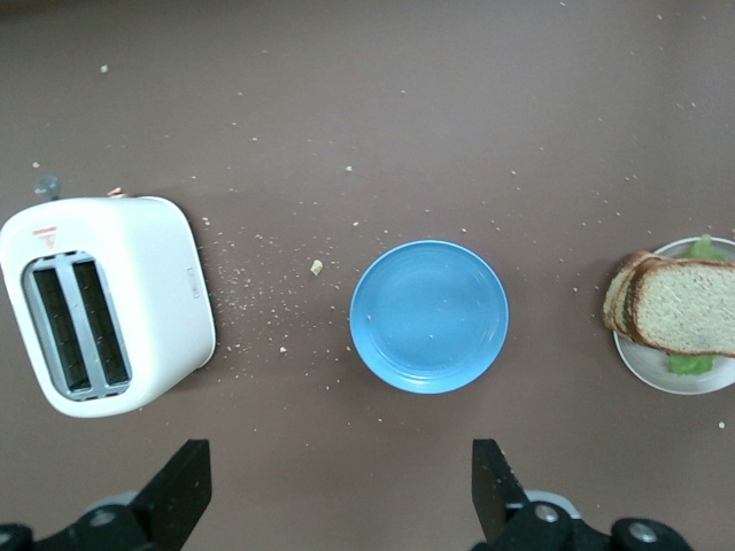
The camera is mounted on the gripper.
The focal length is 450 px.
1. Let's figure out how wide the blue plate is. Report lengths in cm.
19.7 cm
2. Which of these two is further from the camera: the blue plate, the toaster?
the blue plate
